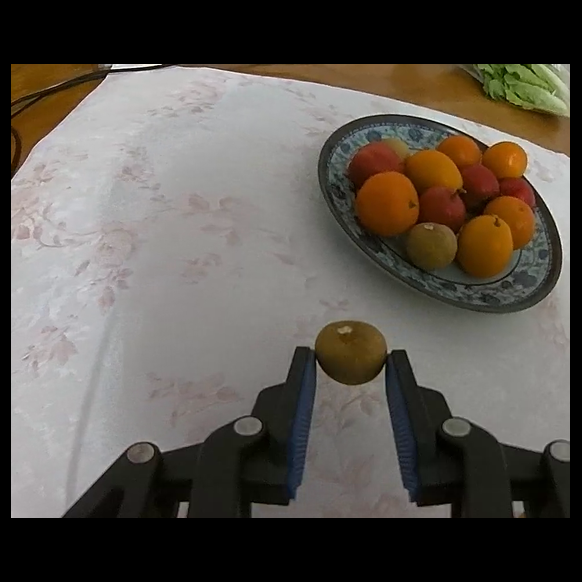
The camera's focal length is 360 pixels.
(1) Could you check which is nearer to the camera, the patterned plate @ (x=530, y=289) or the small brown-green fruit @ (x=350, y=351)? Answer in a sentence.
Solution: Of the small brown-green fruit @ (x=350, y=351) and the patterned plate @ (x=530, y=289), the one nearer the lens is the small brown-green fruit.
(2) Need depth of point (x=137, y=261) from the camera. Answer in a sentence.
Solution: Point (x=137, y=261) has a depth from the camera of 17.4cm.
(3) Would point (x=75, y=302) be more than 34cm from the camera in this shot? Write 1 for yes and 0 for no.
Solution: 0
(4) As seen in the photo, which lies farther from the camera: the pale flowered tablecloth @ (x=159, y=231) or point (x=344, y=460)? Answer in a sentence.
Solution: Checking the pale flowered tablecloth @ (x=159, y=231) against point (x=344, y=460), the farther from the camera turns out to be the pale flowered tablecloth @ (x=159, y=231).
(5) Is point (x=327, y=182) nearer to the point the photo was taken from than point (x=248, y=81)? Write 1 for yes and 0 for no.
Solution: 1
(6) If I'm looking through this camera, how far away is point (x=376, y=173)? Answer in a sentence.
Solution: By my estimate, point (x=376, y=173) is 18.9cm from the camera.
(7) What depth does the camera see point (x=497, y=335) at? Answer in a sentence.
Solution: The camera depth at point (x=497, y=335) is 17.2cm.
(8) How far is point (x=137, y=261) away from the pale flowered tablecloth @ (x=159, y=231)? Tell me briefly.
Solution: Straight-line distance, point (x=137, y=261) to the pale flowered tablecloth @ (x=159, y=231): 2.2cm.
